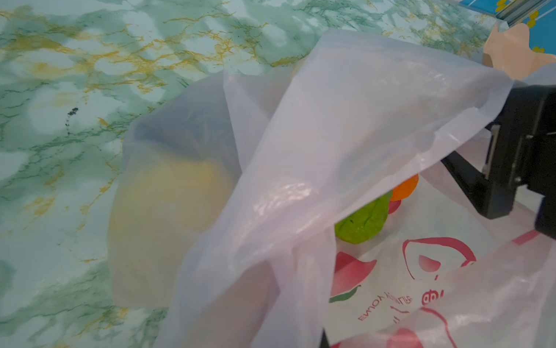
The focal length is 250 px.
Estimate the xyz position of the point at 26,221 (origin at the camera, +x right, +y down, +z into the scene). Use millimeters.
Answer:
(-175, 30, 188)

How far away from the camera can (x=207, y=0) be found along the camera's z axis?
0.277 m

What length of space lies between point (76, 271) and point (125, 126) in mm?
108

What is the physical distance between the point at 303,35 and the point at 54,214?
0.984 ft

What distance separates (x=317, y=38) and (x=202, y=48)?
0.151m

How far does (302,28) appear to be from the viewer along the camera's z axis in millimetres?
314

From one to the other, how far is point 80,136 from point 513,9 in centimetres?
84.9

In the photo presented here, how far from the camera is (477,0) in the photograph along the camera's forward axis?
0.508 metres

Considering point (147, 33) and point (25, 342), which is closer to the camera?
point (25, 342)

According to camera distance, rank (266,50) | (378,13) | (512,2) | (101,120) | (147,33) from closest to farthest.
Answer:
(101,120) → (147,33) → (266,50) → (378,13) → (512,2)

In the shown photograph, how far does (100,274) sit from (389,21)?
1.542ft

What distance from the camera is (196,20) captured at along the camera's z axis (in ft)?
0.875

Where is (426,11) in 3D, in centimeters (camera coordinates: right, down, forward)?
(27.3, -27.8, 42.0)

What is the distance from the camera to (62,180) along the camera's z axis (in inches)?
7.84

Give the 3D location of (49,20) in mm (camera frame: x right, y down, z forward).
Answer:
(-197, -124, 221)

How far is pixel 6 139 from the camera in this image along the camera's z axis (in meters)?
0.195

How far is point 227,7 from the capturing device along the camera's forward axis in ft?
0.930

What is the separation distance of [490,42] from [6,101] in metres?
0.590

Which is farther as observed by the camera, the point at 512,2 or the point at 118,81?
the point at 512,2

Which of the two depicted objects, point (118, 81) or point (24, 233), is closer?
point (24, 233)

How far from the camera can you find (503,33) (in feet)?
1.282

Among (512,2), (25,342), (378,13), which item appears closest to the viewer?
(25,342)

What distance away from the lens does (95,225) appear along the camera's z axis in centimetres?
19.9
